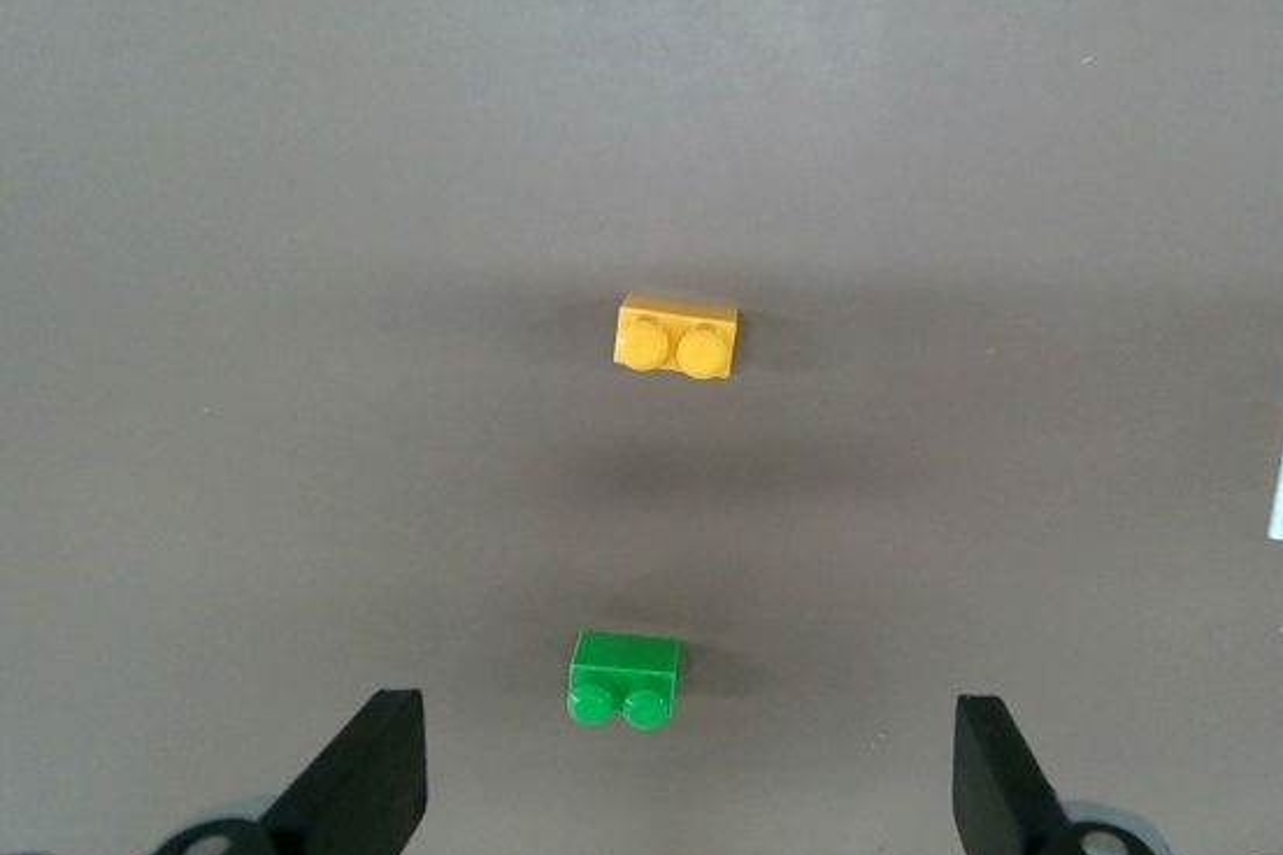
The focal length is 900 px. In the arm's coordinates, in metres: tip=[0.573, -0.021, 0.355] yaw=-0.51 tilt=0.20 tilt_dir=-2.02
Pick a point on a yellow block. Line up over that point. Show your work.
Yellow block: pixel (675, 335)
Spot straight below the gripper: (723, 309)
Error right in the picture ≈ -0.026 m
Error up in the picture ≈ -0.010 m
Picture right, in the arm's axes = (cos(yaw), sin(yaw)) = (cos(-0.51), sin(-0.51)) = (0.873, -0.488)
Picture up, in the arm's axes = (-sin(yaw), cos(yaw)) = (0.488, 0.873)
Move = error right * picture right + error up * picture up = -0.026 * (0.873, -0.488) + (-0.010) * (0.488, 0.873) = (-0.028, 0.004) m
New position = tip + move = (0.573, -0.021) + (-0.028, 0.004) = (0.545, -0.017) m
Length of the move = sqrt((-0.028)^2 + 0.004^2) = 0.028 m
Lined up already (within 0.02 m)? 0.028 >= 0.02, so no
